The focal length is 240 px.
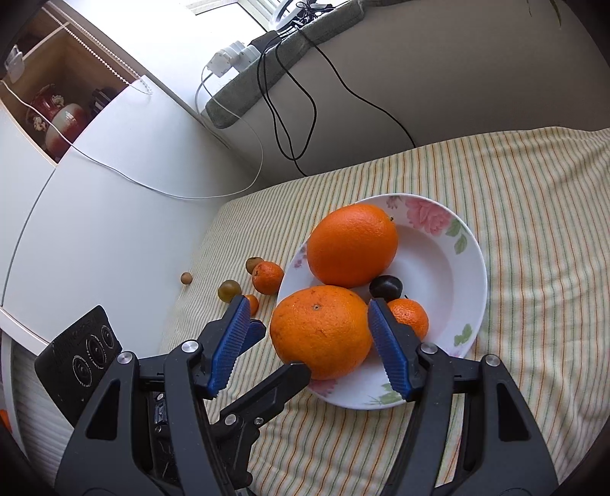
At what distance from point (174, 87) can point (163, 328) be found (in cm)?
58.5

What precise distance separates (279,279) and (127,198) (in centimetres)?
38.5

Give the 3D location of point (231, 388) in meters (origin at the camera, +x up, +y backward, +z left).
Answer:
(-0.175, -0.231, 0.089)

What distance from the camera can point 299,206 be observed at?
1.101 ft

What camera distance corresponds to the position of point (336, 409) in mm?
155

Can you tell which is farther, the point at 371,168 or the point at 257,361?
the point at 371,168

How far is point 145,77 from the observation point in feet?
1.214

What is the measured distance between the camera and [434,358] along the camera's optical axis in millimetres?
65

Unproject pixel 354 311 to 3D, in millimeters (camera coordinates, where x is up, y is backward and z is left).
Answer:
(-45, -146, -32)

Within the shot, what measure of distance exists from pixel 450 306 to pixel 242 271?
0.290 meters

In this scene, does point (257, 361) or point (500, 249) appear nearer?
point (500, 249)

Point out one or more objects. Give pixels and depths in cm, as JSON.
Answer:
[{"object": "small brown ball", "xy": [186, 277], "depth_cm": 43.9}, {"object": "small mandarin", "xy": [410, 317], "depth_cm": 13.4}, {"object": "dark plum", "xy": [386, 287], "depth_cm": 16.7}, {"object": "flowered white plate", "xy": [473, 267], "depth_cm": 12.8}]

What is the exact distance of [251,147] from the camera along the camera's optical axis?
0.534 m

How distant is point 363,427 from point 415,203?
0.619 feet

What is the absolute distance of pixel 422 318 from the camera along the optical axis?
133 millimetres

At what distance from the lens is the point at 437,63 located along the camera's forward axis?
233 millimetres

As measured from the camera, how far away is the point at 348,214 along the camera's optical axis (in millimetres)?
173
